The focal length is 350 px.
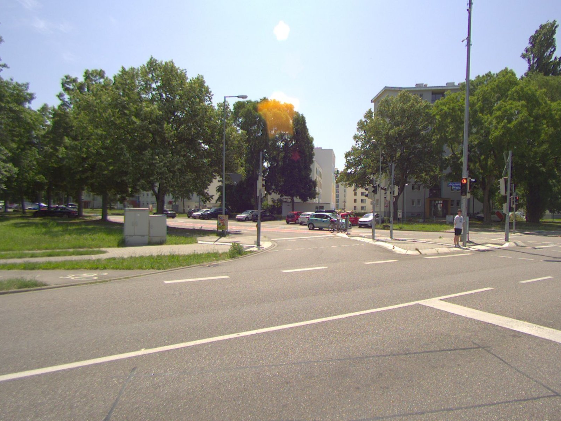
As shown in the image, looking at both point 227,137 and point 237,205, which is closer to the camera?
point 227,137

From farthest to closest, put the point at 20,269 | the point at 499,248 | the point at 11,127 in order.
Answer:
the point at 11,127
the point at 499,248
the point at 20,269

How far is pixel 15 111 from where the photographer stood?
33.3 meters

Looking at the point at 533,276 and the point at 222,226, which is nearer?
the point at 533,276

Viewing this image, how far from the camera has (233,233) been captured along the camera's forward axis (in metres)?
21.3

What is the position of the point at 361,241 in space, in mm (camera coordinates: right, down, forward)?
(4088, 1519, 17230)

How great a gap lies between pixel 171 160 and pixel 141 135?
19.8 feet

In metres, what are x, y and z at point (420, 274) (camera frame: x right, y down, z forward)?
(3.41, 1.51, 8.26)

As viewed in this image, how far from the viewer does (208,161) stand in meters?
29.7

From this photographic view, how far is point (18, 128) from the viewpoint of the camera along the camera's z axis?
39.8 metres

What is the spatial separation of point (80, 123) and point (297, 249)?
17.0 metres

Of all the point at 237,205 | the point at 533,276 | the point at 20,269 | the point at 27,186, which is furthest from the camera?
the point at 237,205

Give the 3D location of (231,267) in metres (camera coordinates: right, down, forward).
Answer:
(-1.31, 1.49, 9.35)

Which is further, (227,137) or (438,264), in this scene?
(227,137)

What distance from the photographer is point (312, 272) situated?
27.9 feet

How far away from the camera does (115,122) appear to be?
867 inches

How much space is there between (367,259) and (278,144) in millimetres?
53198

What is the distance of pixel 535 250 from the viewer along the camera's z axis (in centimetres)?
1334

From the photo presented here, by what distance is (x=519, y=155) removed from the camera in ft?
122

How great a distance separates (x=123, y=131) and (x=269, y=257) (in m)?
18.0

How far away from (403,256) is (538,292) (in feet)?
17.2

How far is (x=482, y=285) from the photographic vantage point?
698 cm

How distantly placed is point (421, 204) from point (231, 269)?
59.8 metres
